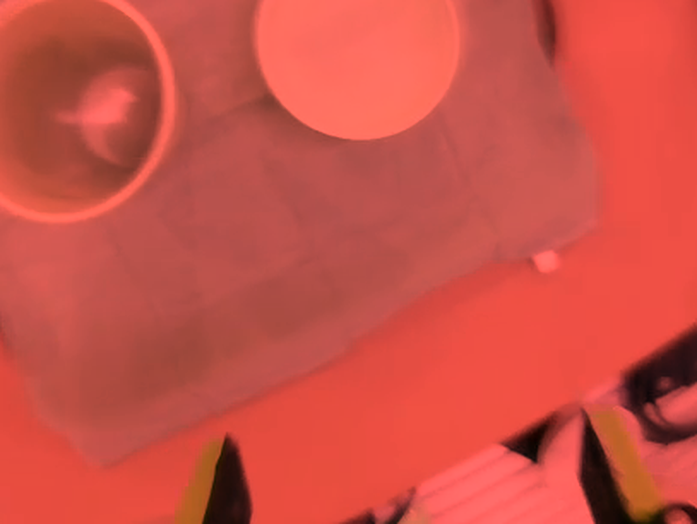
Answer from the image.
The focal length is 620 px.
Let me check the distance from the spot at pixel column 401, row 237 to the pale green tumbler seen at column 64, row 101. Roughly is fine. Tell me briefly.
Roughly 228mm.

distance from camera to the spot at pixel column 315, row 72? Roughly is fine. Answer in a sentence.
I'd estimate 350mm.

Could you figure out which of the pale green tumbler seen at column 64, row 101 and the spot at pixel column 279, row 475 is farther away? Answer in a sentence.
The spot at pixel column 279, row 475 is farther.

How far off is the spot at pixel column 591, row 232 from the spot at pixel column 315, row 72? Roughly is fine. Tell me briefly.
About 234mm.

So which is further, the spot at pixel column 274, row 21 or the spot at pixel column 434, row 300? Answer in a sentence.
It would be the spot at pixel column 434, row 300.

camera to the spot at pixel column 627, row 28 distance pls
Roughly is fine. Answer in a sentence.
The camera is 407mm from the spot at pixel column 627, row 28.

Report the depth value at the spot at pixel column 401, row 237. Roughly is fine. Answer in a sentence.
The spot at pixel column 401, row 237 sits about 395mm away.

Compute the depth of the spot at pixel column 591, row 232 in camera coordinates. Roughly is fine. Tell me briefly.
Close to 436mm.

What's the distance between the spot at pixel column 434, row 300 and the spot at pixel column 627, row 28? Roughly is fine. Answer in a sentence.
It's about 248mm.

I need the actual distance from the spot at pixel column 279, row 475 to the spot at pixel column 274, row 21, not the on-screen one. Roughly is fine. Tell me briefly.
Straight line: 305mm.

